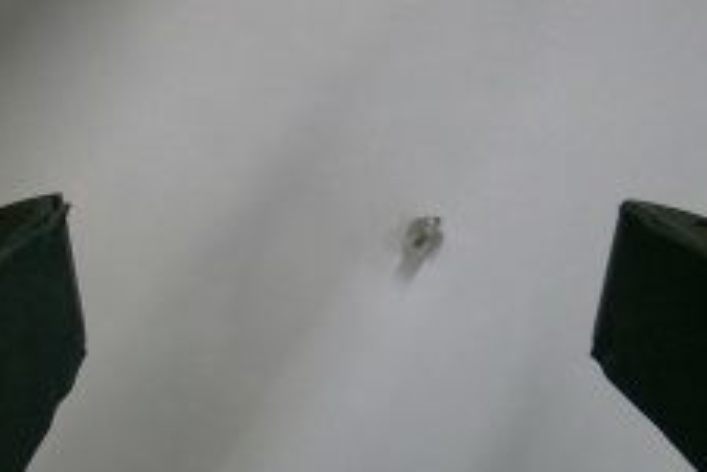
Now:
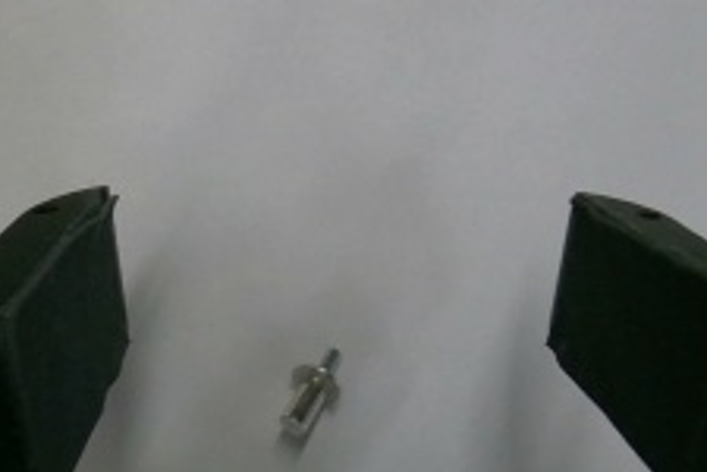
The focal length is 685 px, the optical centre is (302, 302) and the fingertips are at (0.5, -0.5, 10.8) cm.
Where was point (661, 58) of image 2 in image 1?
[674, 64]
